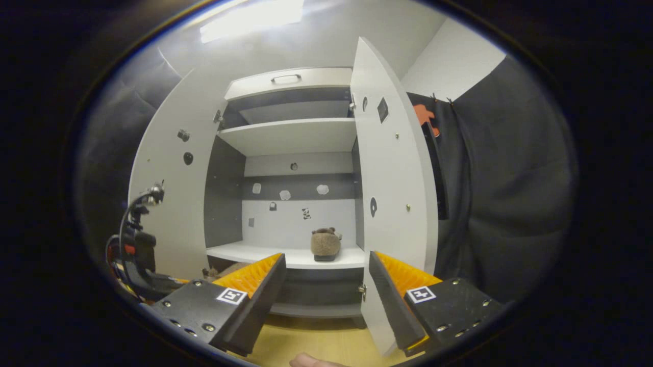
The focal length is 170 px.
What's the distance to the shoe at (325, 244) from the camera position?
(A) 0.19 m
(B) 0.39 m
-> B
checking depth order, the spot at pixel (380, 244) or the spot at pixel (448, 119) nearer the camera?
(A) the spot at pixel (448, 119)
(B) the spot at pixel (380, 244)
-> B
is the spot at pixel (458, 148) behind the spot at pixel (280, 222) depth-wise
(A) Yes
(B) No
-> A
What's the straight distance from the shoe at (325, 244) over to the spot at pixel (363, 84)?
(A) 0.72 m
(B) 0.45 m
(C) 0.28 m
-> B
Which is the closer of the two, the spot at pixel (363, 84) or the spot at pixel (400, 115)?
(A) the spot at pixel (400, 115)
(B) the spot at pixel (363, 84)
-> A
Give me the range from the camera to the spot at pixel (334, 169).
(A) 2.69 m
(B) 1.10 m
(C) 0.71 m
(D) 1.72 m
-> C
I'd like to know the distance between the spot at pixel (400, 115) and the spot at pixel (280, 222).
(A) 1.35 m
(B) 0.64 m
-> B
